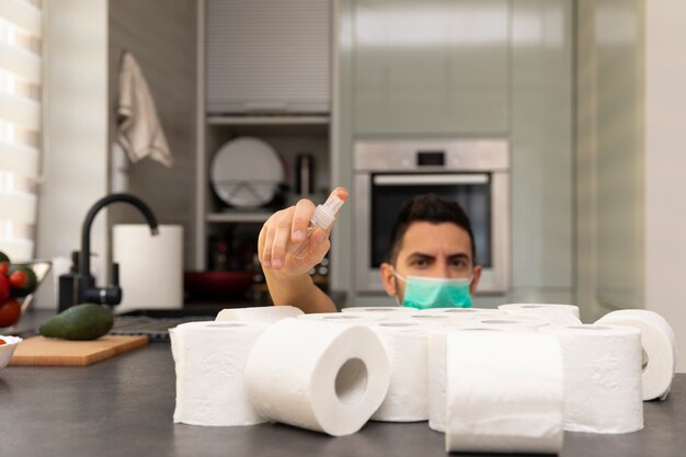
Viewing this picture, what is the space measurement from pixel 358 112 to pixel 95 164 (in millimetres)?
1216

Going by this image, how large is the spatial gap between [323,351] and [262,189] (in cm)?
290

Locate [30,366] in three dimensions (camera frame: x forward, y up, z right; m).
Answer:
(1.29, -0.22, -0.49)

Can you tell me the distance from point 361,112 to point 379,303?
31.1 inches

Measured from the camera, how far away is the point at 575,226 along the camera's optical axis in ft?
10.9

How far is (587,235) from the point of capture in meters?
3.17

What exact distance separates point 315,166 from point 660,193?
6.13ft

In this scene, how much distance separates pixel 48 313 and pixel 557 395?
1982 millimetres

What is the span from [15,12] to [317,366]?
2.09 metres

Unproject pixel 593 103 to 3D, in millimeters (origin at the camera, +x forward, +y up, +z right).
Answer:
(3078, 467, 937)

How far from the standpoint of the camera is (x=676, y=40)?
237cm

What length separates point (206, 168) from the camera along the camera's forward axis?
3.59 meters

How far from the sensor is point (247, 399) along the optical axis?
2.57 ft

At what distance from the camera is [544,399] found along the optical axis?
654 millimetres

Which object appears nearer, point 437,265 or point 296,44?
point 437,265

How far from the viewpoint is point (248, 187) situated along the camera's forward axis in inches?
141

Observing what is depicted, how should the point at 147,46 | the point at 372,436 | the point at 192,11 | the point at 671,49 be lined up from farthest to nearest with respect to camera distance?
1. the point at 192,11
2. the point at 147,46
3. the point at 671,49
4. the point at 372,436

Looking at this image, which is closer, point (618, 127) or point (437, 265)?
point (437, 265)

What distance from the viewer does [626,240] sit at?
2.63 metres

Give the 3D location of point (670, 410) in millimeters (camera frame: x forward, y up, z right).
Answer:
(860, -190, 342)

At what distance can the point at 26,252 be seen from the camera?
254cm

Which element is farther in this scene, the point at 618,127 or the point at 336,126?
the point at 336,126

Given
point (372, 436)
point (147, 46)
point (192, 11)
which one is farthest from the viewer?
point (192, 11)
